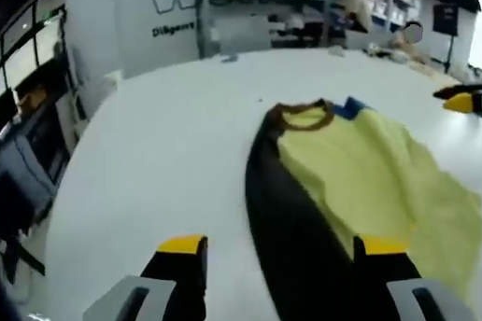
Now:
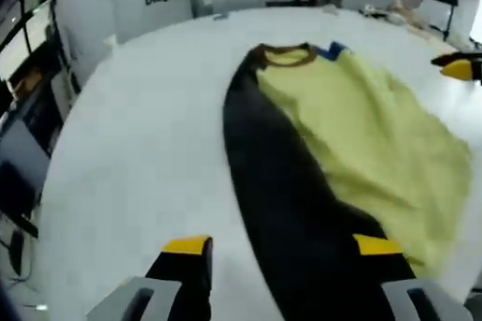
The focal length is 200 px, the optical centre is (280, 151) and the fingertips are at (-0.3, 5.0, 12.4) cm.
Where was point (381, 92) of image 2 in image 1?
[398, 153]
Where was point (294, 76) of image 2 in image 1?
[312, 140]
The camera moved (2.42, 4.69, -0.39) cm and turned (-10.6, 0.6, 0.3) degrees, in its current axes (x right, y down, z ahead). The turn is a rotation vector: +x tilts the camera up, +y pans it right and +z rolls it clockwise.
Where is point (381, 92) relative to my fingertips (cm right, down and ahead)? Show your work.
In image 1: (398, 153)
Lens distortion: too large to triangulate
Estimated depth ≈ 27.3 cm
Right of the camera ≈ 15.8 cm
Down from the camera ≈ -9.2 cm
From the fingertips = (right, down, depth) − fingertips = (15.8, -9.2, 27.3) − (-0.3, 5.0, 12.4) = (16.1, -14.2, 14.9) cm
If I closed now, would that point be between the fingertips? no
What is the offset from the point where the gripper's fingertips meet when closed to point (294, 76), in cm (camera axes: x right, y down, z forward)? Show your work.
In image 1: (312, 140)
Lens distortion: too large to triangulate
Estimated depth ≈ 31.4 cm
Right of the camera ≈ 2.4 cm
Down from the camera ≈ -12.6 cm
From the fingertips = (right, down, depth) − fingertips = (2.4, -12.6, 31.4) − (-0.3, 5.0, 12.4) = (2.7, -17.6, 19.0) cm
If I closed now, would that point be between the fingertips? no
